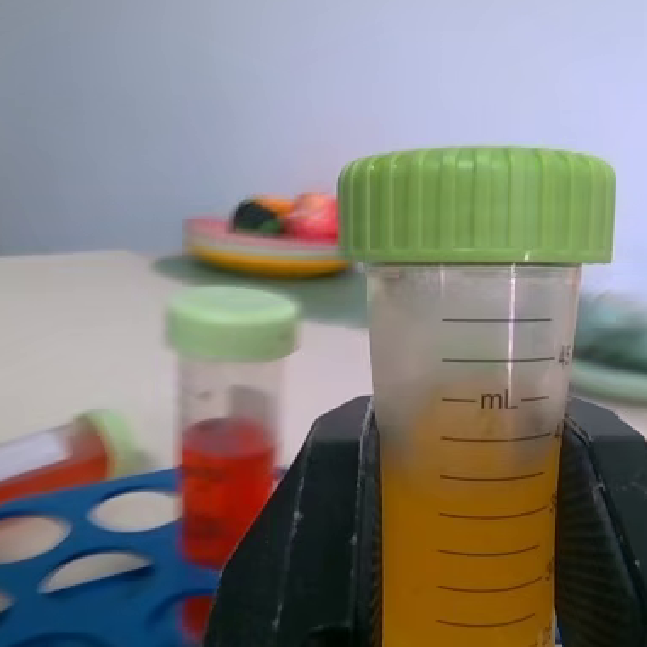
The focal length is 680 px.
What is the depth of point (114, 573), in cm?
18.8
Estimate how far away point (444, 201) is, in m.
0.07
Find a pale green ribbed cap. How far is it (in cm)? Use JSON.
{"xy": [450, 204], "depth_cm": 7.2}
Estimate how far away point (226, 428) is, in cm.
17.7
